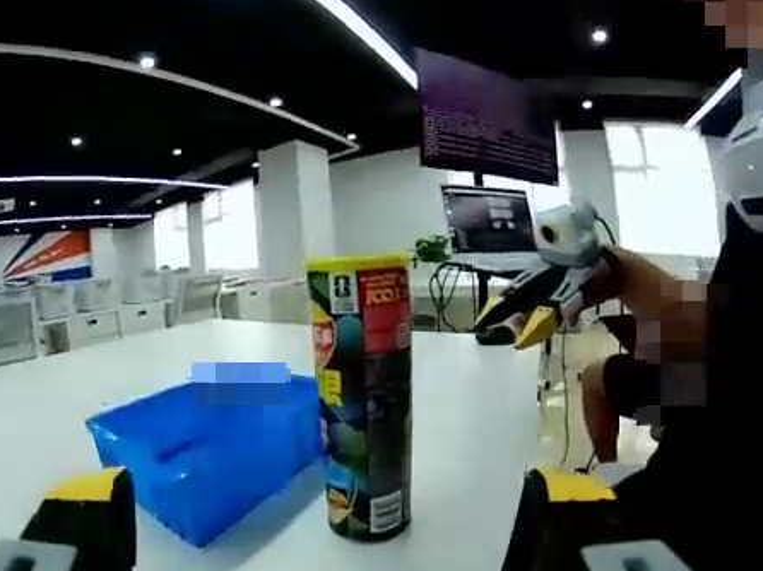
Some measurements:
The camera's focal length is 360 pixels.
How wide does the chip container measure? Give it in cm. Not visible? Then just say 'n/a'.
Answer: 5.8 cm
